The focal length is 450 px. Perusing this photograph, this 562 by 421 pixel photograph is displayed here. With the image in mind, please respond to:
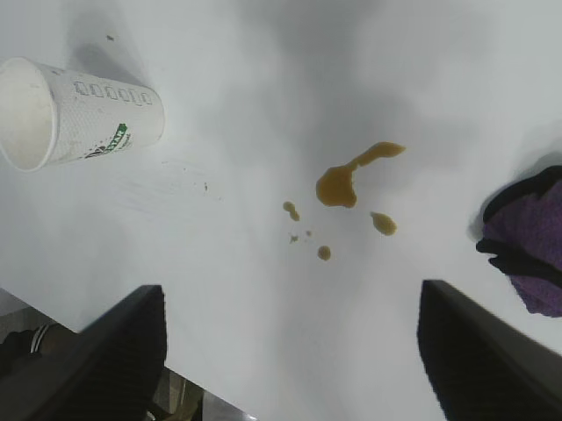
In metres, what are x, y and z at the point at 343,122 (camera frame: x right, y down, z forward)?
(0.043, -0.057, 0.325)

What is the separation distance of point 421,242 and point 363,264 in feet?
0.151

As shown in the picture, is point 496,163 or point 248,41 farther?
point 248,41

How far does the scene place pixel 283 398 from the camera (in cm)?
38.6

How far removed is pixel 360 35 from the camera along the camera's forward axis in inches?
12.21

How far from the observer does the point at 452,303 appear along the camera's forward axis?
10.2cm

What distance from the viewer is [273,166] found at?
361 millimetres

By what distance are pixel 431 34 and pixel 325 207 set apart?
0.138 m

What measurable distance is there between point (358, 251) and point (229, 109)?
15.9 cm

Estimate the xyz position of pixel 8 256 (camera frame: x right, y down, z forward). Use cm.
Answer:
(-35.8, 7.3, 59.1)

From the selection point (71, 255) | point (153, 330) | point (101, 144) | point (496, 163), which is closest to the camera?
point (153, 330)

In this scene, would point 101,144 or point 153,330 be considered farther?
point 101,144

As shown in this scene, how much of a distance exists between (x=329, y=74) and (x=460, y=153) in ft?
0.352

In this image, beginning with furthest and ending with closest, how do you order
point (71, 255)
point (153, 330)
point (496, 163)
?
point (71, 255) → point (496, 163) → point (153, 330)

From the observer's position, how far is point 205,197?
0.403 meters

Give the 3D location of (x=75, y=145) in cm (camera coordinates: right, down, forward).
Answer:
(-14.4, -3.8, 31.2)

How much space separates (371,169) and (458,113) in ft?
0.222

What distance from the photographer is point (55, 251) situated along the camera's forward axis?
21.00 inches

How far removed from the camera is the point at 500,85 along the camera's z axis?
0.882 feet

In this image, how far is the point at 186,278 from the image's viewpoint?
428 millimetres

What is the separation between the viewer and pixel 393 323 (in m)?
0.325

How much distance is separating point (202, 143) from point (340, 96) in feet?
0.448

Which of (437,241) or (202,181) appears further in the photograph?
(202,181)
